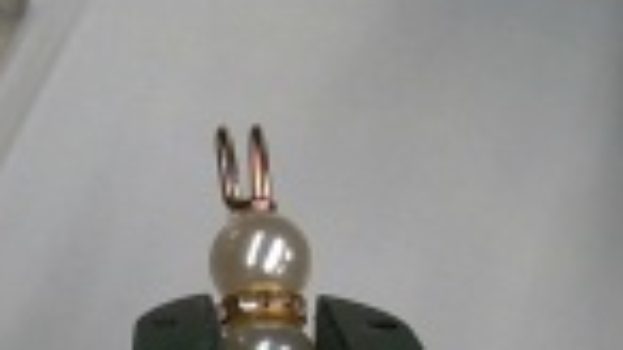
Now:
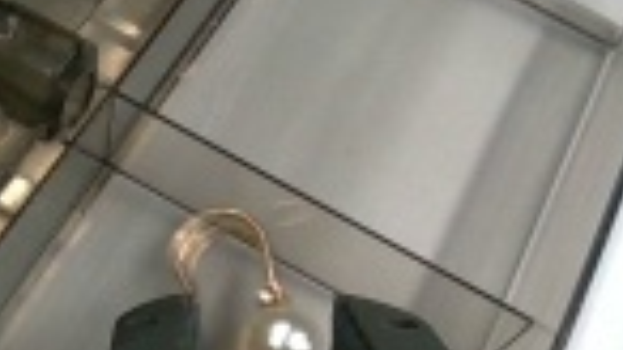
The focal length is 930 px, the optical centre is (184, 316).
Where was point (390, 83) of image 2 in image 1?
out of view
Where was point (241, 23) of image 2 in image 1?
out of view
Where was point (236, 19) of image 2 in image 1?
out of view
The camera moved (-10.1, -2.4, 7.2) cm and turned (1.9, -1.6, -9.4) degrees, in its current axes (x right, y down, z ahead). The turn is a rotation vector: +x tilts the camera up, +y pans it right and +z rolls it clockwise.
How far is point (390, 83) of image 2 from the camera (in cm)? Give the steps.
Match in image 1: out of view, so can't triangulate
Estimated depth ≈ 15.9 cm
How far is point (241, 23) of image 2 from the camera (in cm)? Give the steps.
Match in image 1: out of view, so can't triangulate
Estimated depth ≈ 16.1 cm
